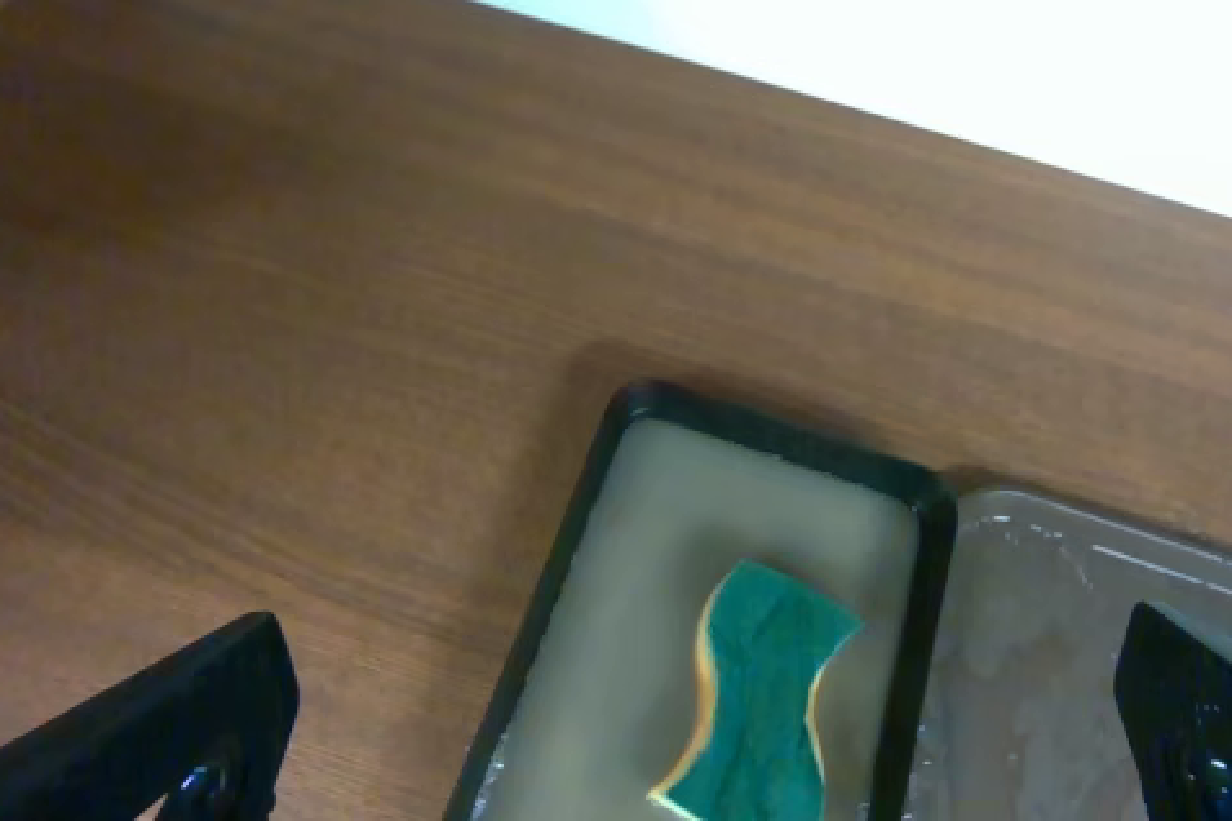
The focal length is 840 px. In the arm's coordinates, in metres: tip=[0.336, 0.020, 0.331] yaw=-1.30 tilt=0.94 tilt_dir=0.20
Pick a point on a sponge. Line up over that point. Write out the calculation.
Sponge: pixel (747, 778)
Spot straight below the gripper: (632, 759)
Error right in the picture ≈ 0.051 m
Error up in the picture ≈ -0.008 m
Picture right, in the arm's axes = (cos(yaw), sin(yaw)) = (cos(-1.30), sin(-1.30)) = (0.267, -0.964)
Picture up, in the arm's axes = (-sin(yaw), cos(yaw)) = (0.964, 0.267)
Move = error right × picture right + error up × picture up = 0.051 × (0.267, -0.964) + (-0.008) × (0.964, 0.267) = (0.006, -0.051) m
Target = tip + move = (0.336, 0.020) + (0.006, -0.051) = (0.342, -0.031) m
Distance to move = √(0.006² + (-0.051)²) = 0.051 m
Lined up already (within 0.02 m)? 0.051 ≥ 0.02, so no
